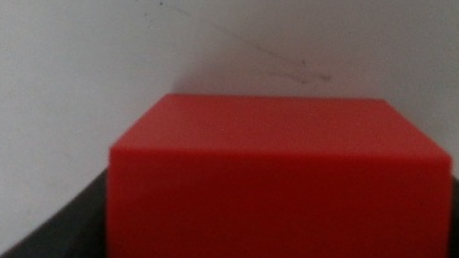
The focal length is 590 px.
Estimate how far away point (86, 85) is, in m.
0.139
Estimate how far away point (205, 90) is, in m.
0.140
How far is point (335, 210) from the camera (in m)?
0.090
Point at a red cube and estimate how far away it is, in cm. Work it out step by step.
Position in the image: (279, 192)
Edges: (107, 188), (451, 188)
Span in pixels = 451 − 107 = 344 px
Physical span ≈ 5.3 cm
Depth = focal length × physical span / span in pixels = 590 × 5.3 / 344 = 9.1 cm
